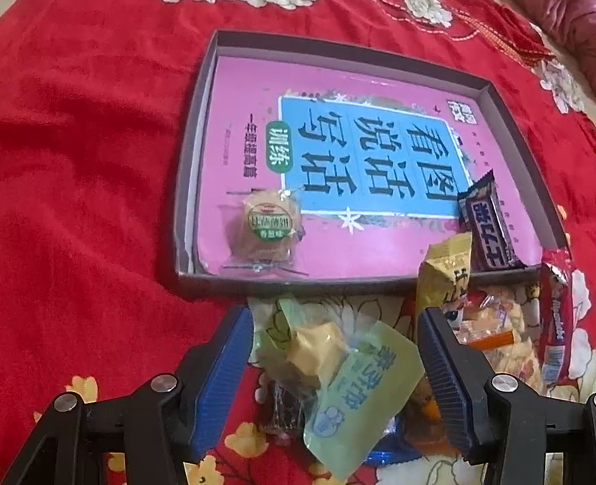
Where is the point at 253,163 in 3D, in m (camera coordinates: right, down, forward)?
(-0.032, -0.056, 0.250)

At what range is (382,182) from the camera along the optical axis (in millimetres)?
265

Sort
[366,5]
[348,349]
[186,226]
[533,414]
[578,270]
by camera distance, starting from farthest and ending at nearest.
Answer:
[366,5], [578,270], [186,226], [348,349], [533,414]

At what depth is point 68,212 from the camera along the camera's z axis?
202mm

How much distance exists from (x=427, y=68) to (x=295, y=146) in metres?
0.180

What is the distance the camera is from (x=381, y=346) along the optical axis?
168mm

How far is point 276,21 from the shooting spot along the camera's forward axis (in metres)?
0.330

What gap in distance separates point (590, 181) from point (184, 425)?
50.4 centimetres

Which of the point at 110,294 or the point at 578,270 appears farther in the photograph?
the point at 578,270

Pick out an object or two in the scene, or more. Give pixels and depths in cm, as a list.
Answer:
- yellow-wrapped sweet [313,347]: 16.9 cm
- pale green packet [363,396]: 16.2 cm
- shallow dark-rimmed tray [499,124]: 31.9 cm
- dark chocolate bar [488,225]: 23.7 cm
- yellow packet [447,269]: 17.8 cm
- red flowered cloth [57,149]: 22.1 cm

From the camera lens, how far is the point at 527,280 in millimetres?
249

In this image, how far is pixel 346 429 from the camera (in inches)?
6.24

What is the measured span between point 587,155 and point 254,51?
0.480 metres

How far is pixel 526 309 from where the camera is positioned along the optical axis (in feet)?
0.805

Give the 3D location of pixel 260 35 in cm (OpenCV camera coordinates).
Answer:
(-3.8, -18.3, 27.9)

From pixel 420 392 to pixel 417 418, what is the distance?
1.7 centimetres

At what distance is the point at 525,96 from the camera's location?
0.379 meters

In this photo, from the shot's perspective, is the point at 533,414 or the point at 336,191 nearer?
the point at 533,414
